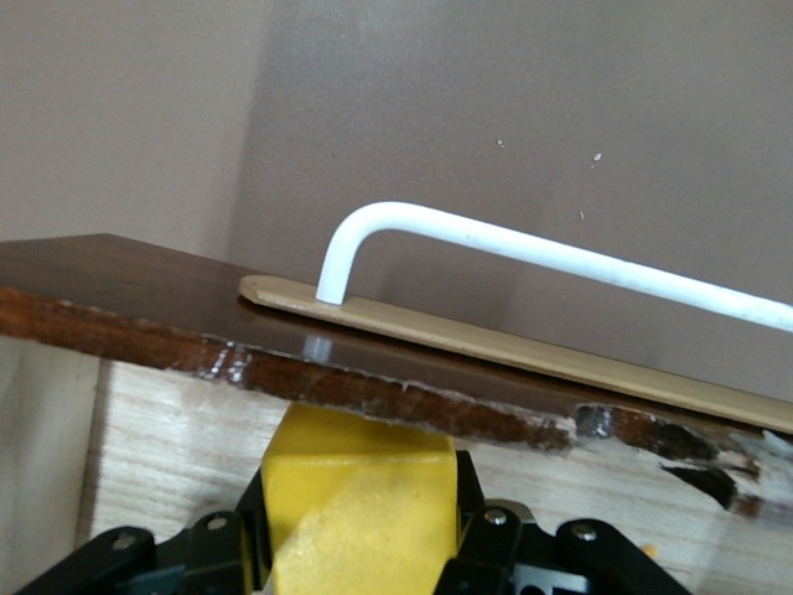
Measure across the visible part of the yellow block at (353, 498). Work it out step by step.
True size: about 5.1 cm
Edges: (263, 498), (456, 498)
Apparent size = 456 - 263 = 193 px
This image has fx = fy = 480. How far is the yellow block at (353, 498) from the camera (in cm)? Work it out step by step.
Depth = focal length * true size / apparent size = 480 * 5.1 / 193 = 12.7 cm
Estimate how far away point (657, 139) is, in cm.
26.1
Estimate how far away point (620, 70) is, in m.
0.252
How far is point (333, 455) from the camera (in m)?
0.128
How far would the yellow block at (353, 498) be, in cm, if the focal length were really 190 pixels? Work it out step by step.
Depth = focal length * true size / apparent size = 190 * 5.1 / 193 = 5.0 cm
